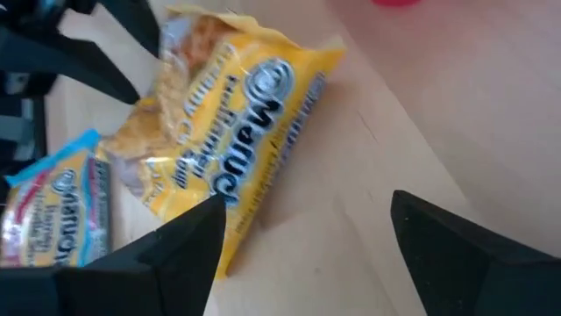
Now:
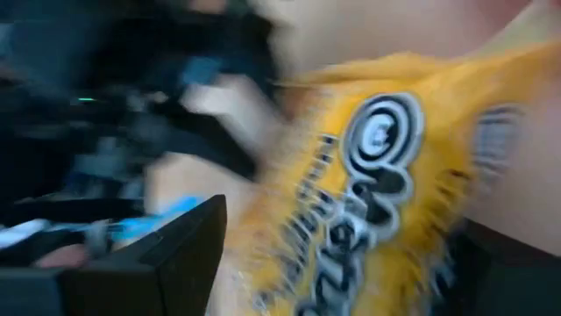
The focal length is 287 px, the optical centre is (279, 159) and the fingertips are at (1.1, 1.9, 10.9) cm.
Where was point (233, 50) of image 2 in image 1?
out of view
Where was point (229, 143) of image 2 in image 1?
[112, 70]
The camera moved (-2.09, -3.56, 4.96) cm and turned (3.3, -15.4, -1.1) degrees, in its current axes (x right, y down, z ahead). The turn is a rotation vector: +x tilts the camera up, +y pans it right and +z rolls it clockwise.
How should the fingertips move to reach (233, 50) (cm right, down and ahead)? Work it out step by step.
Match in image 1: out of view, so can't triangulate
Depth ≈ 14.7 cm
Right of the camera = (x − centre x) × depth ÷ focal length = (233 − 279) × 14.7 ÷ 287 = -2.4 cm
Down from the camera = (y − centre y) × depth ÷ focal length = (50 − 159) × 14.7 ÷ 287 = -5.6 cm
Offset = (right, down, depth) − fingertips = (-2.4, -5.6, 14.7) − (1.1, 1.9, 10.9) = (-3.5, -7.5, 3.8) cm
Between the fingers? no
